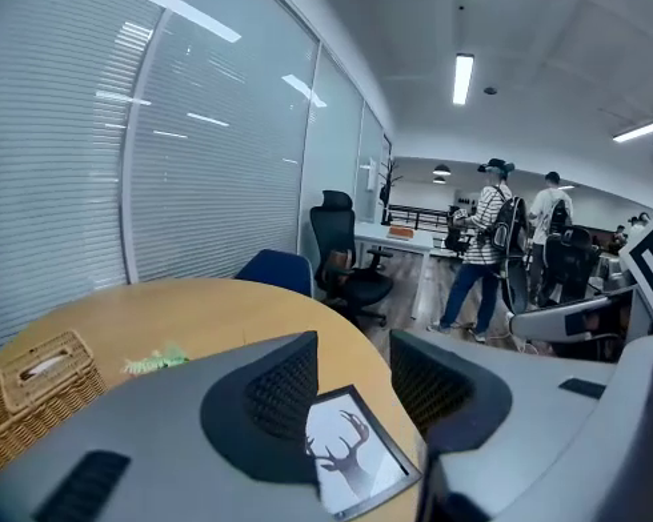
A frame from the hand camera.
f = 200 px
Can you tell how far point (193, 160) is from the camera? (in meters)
0.705 m.
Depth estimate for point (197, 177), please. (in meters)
0.748 m.
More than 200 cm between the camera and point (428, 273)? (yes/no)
Yes.
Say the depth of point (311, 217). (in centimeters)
147.5 cm.
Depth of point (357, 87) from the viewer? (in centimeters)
170.4 cm.
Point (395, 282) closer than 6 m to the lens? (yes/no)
Yes.
